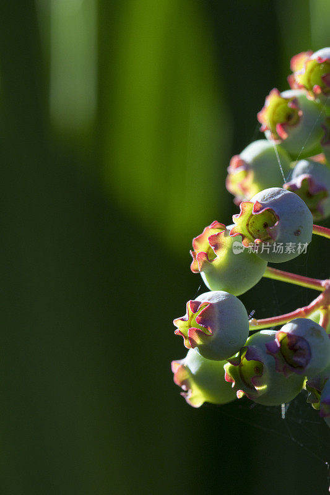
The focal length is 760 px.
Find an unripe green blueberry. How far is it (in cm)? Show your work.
Pixel: (274, 224)
Endpoints: (234, 215), (311, 234)
Size in the image = sqrt((311 - 234)^2 + (234 - 215)^2) = 79 px
Physical size ≈ 1.1 cm
Depth = focal length * physical size / size in the image = 760 * 1.1 / 79 = 10.6 cm
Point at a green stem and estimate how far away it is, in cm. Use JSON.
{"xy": [294, 278], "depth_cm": 11.3}
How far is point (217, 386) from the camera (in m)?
0.111
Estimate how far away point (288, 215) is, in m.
0.101
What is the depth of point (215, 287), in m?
0.107
